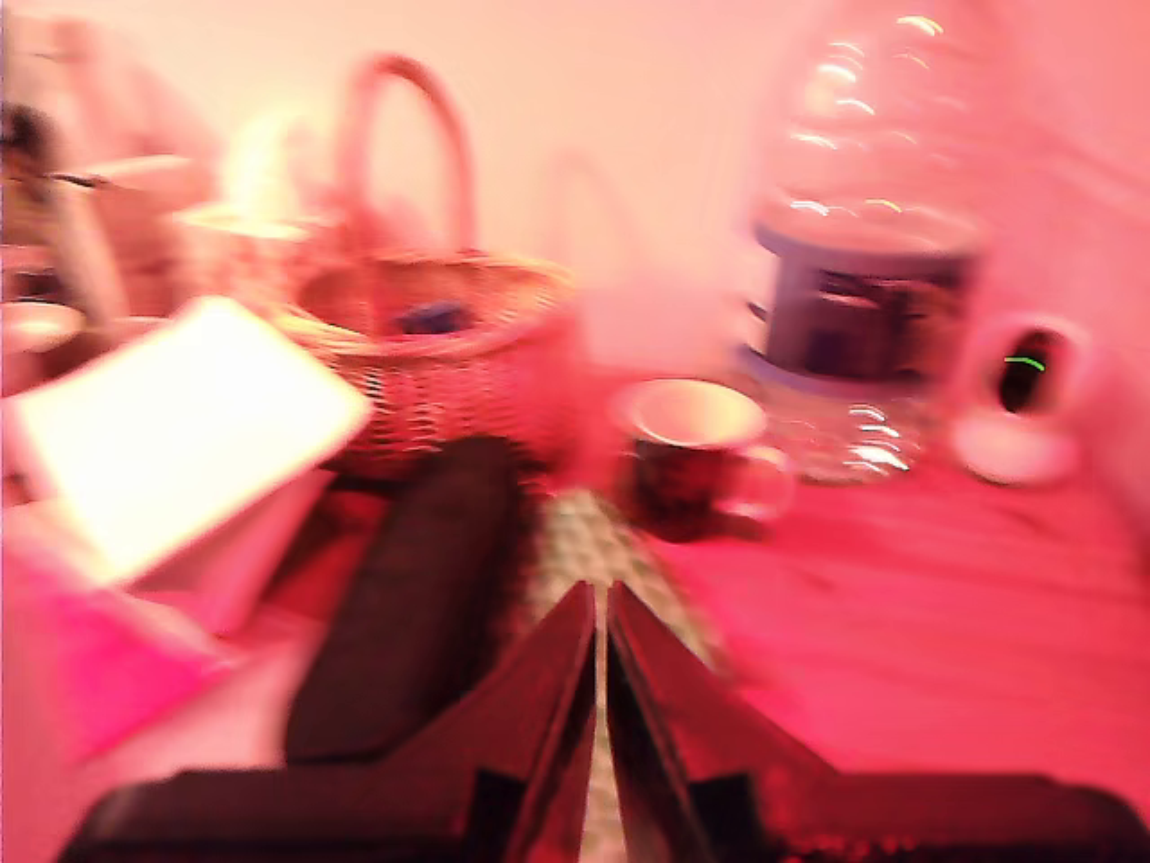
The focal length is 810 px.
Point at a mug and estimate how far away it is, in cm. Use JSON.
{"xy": [701, 462], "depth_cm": 47.9}
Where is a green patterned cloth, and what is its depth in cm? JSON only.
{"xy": [584, 543], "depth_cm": 43.6}
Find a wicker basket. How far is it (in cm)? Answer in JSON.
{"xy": [496, 376], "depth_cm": 50.1}
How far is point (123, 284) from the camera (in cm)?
67.8
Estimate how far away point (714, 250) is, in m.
0.649
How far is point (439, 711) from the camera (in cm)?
33.3
